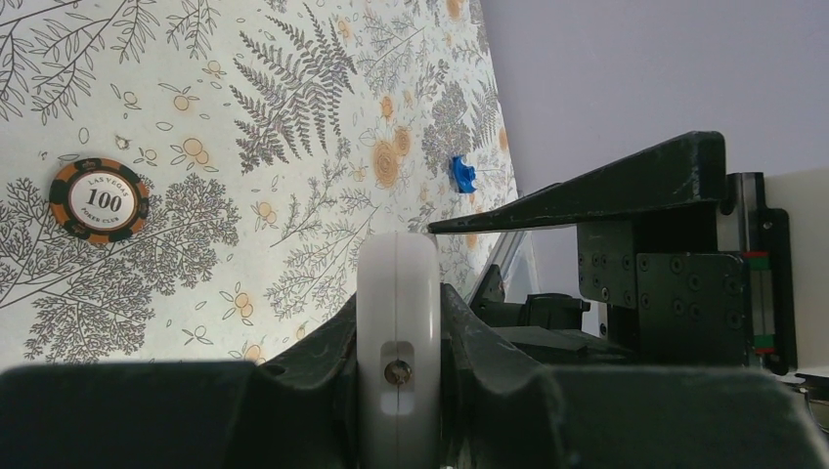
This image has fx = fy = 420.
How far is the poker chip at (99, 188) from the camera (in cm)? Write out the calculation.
Actual size ~ 3.9 cm
Opposite edges: (99, 158), (99, 242)
Size in the image = 242 - 158 = 84 px
Distance from the camera = focal length * actual size / size in the image = 420 * 3.9 / 84 = 19.5 cm
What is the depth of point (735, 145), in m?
0.620
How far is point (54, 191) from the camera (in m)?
0.179
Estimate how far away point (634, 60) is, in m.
0.613
